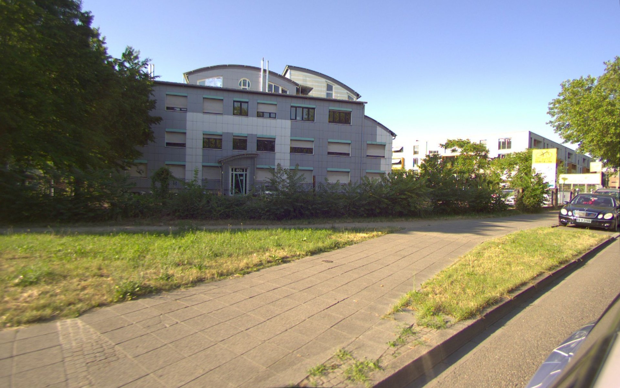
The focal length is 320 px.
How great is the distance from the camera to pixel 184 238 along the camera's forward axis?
23.9ft

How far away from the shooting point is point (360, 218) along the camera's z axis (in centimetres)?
1264

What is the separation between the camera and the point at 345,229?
9420mm

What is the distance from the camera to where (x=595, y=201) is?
1514 cm

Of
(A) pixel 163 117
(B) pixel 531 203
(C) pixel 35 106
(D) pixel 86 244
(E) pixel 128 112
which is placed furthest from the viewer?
(A) pixel 163 117

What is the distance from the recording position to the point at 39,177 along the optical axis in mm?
10732

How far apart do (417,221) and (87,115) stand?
19419 mm

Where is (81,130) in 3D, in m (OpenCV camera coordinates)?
(-10.75, -2.78, 15.38)

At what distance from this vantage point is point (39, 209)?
10.7m

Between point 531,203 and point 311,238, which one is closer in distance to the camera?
point 311,238

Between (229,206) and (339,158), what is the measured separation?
24.0 m

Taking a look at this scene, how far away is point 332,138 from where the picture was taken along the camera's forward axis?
35.0m

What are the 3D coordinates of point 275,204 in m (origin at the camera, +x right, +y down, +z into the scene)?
(-1.15, 0.54, 12.18)

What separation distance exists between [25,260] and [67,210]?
6.72 metres

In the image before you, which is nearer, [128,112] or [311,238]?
[311,238]

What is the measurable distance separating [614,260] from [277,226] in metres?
8.16

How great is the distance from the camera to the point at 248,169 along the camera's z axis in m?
32.9

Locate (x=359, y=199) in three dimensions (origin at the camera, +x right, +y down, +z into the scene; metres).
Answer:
(2.25, 0.34, 13.41)

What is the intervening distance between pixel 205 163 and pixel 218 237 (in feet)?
84.7

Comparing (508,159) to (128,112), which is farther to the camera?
(508,159)

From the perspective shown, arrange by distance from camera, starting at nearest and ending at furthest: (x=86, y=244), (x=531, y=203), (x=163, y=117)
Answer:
(x=86, y=244), (x=531, y=203), (x=163, y=117)

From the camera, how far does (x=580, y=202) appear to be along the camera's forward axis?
1351 cm

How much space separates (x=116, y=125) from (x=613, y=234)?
2622 cm
